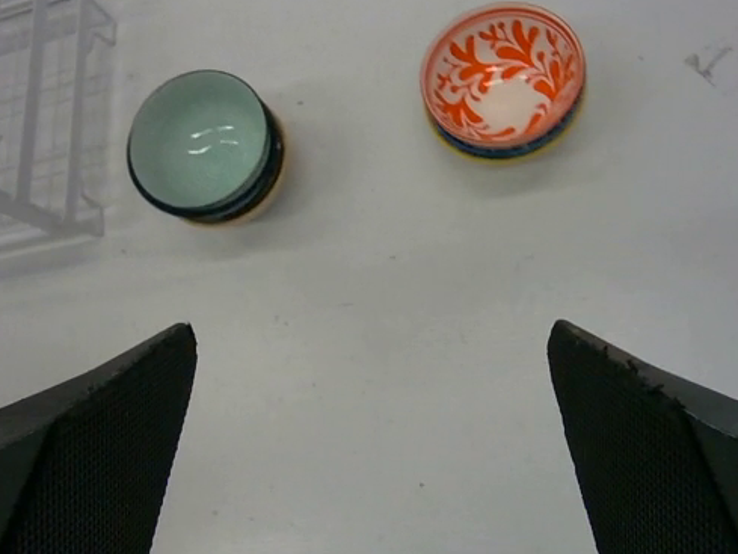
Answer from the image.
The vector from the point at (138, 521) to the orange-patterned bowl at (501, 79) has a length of 42.7 cm.
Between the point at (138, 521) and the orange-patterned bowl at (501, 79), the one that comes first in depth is the point at (138, 521).
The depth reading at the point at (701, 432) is 8.3 cm.
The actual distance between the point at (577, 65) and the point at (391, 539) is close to 36.2 cm.
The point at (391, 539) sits 43.6 cm from the camera.
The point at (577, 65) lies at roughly 40.3 cm from the camera.
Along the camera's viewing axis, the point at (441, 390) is 45.3 cm out.
